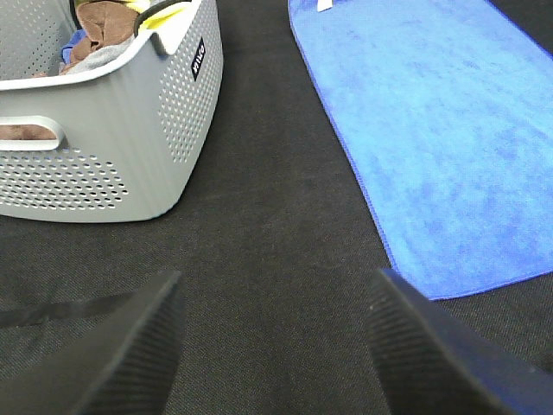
The fingertips would draw even with the flat blue microfibre towel at (449, 147) after a forward move of 38.1 centimetres.
Measured left/right from the fingertips, the flat blue microfibre towel at (449, 147) sits 21.0 centimetres right.
